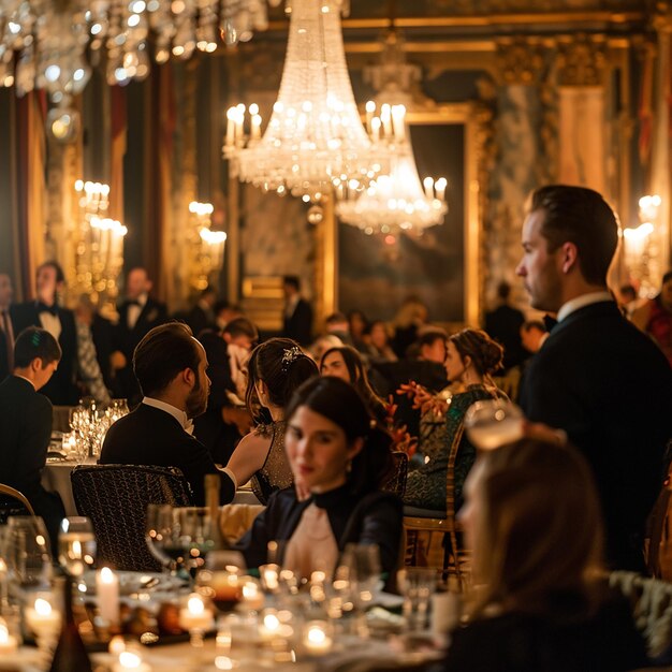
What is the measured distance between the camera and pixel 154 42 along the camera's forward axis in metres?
24.6

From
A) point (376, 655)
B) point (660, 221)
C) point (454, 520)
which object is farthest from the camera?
point (660, 221)

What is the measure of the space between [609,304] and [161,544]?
1272 millimetres

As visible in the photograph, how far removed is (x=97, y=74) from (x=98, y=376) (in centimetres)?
694

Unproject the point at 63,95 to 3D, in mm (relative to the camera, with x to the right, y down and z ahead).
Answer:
(-988, -875, 7803)

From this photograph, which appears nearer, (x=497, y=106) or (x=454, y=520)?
(x=454, y=520)

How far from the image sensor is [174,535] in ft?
16.1

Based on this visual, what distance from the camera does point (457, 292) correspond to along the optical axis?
26088 mm

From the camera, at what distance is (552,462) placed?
354 centimetres

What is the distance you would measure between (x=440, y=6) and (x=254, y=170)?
12.6 m

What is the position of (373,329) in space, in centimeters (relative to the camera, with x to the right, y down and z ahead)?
(37, -7, 2176)

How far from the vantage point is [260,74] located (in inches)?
1039

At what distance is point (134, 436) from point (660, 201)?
662 inches

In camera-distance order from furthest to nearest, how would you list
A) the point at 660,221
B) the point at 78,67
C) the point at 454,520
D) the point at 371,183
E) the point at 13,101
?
the point at 660,221 > the point at 13,101 > the point at 371,183 > the point at 454,520 > the point at 78,67

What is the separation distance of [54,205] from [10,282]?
2.31 metres

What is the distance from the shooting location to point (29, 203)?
1847cm

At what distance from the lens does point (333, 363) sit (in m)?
10.5

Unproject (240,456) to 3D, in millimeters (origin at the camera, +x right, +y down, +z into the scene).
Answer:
(-359, 456, 8120)

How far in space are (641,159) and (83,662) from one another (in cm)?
2193

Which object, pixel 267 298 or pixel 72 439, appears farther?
pixel 267 298

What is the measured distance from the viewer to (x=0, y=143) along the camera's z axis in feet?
59.2

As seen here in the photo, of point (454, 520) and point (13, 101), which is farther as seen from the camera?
point (13, 101)

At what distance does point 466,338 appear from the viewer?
1106 centimetres
